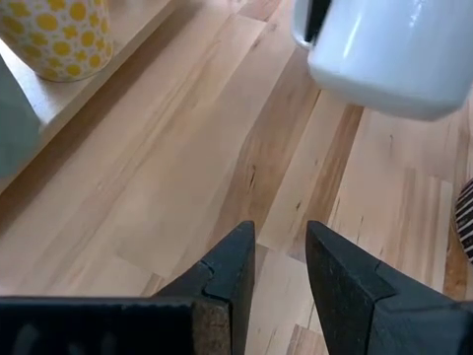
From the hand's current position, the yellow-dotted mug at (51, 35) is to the left.
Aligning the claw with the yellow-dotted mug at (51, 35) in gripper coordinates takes 14.0 centimetres left and 7.4 centimetres up.
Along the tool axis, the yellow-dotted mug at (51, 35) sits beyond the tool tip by 12.3 centimetres.
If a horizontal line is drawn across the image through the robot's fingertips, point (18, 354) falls below it.
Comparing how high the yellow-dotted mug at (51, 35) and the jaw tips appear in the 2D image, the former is higher.
